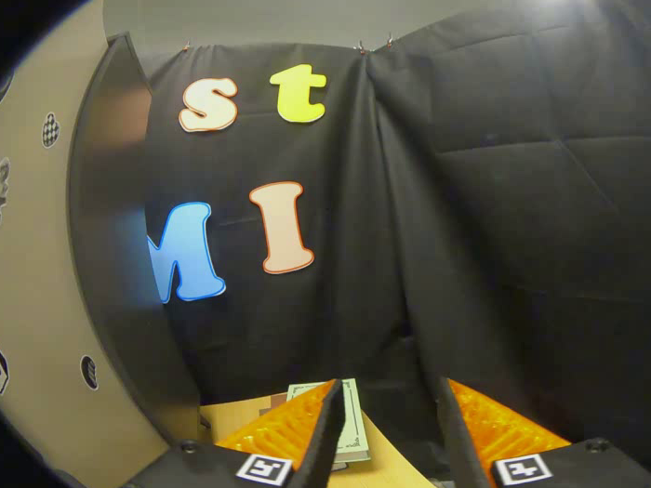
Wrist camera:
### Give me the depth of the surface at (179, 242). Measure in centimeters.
about 76.7 cm

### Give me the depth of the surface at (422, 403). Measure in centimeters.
about 88.1 cm

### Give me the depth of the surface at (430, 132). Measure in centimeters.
about 76.6 cm

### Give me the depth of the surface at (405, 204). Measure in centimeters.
about 87.6 cm

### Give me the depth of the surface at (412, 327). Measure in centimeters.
about 87.4 cm

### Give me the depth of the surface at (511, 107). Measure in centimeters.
about 53.8 cm

